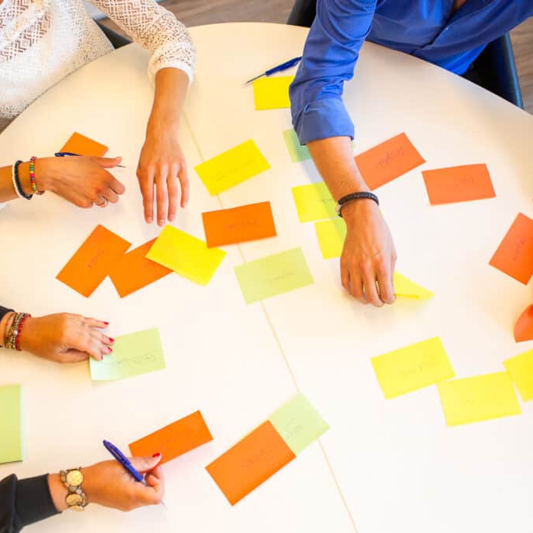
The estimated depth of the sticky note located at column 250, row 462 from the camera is 4 feet.
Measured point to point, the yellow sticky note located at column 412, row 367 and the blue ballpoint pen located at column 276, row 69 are 2 feet apart.
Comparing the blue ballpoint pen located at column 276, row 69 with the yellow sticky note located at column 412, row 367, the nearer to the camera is the yellow sticky note.
